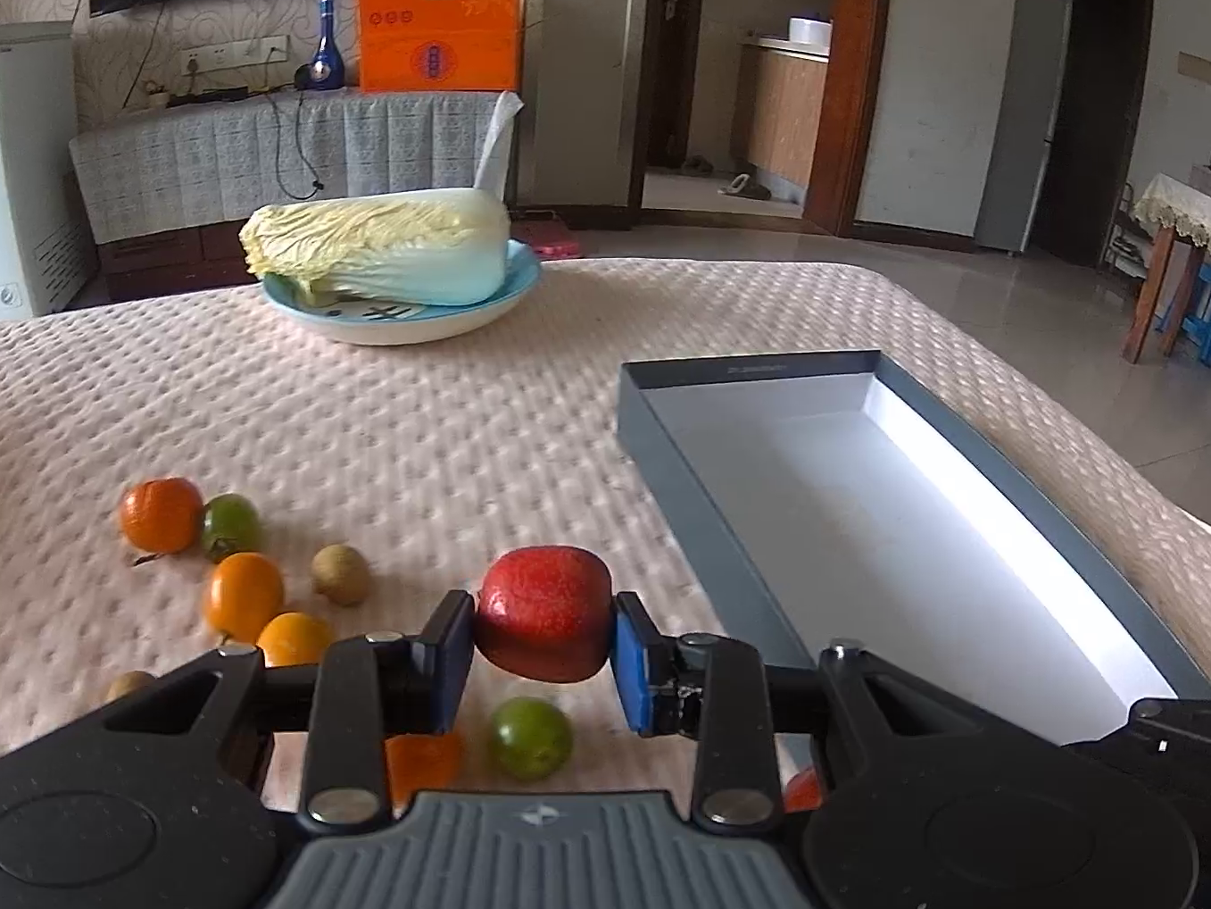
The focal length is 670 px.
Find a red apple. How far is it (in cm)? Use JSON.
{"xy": [546, 599], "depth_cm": 13.5}
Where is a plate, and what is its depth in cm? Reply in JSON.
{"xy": [353, 321], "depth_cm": 38.6}
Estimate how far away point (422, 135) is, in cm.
154.4
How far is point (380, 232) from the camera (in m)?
0.420
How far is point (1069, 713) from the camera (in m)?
0.196
